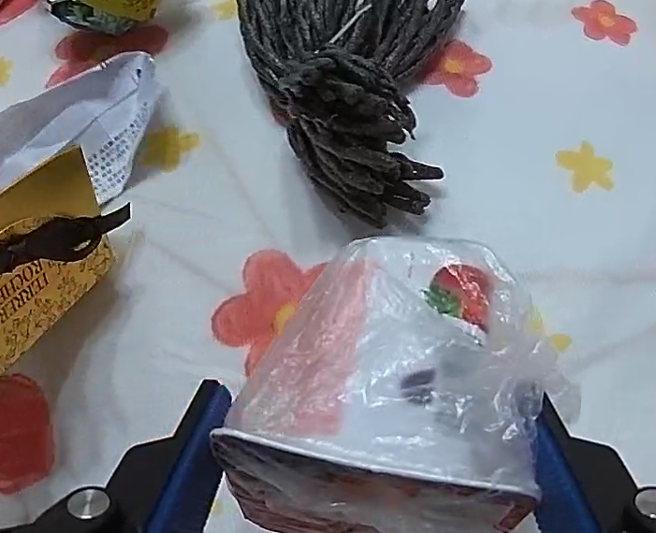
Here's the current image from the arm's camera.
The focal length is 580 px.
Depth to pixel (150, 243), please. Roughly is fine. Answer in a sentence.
The depth of pixel (150, 243) is 0.22 m.

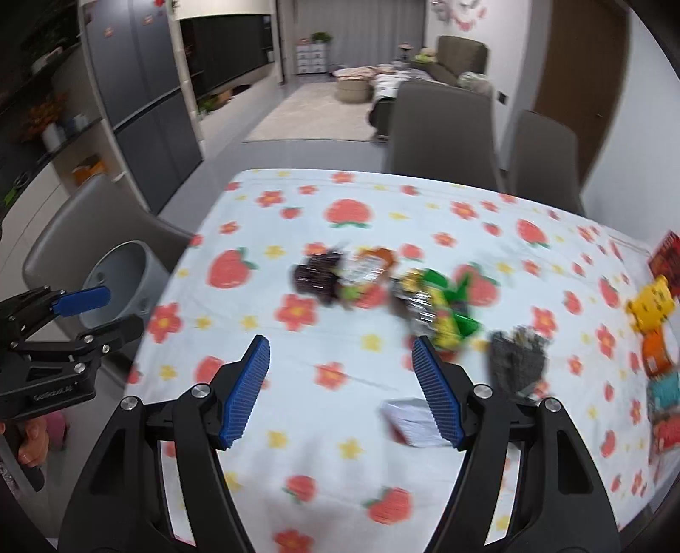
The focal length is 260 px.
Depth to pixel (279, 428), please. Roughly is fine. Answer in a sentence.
The depth of pixel (279, 428) is 0.25 m.

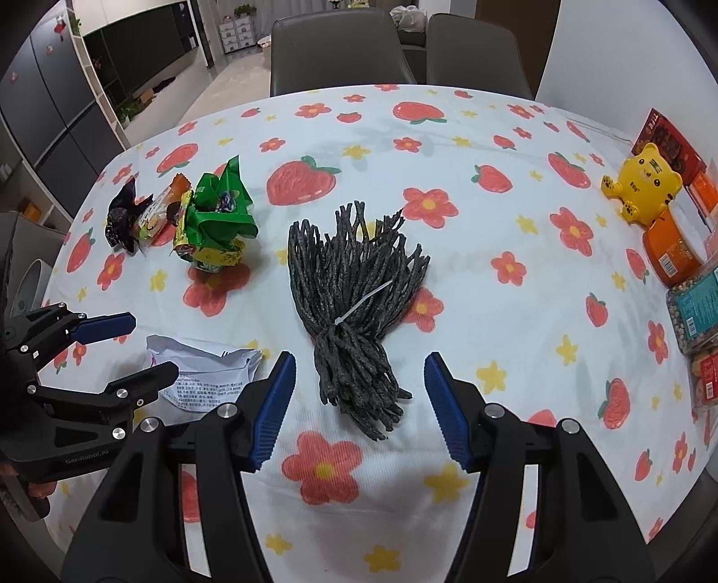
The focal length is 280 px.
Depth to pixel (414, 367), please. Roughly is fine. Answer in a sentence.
The depth of pixel (414, 367) is 0.18 m.

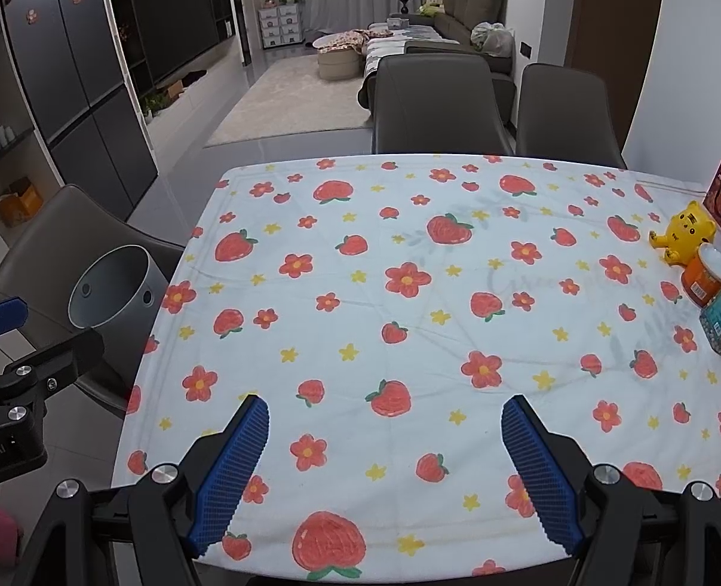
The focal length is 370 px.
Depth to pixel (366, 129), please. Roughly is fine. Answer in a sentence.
The depth of pixel (366, 129) is 2.44 m.

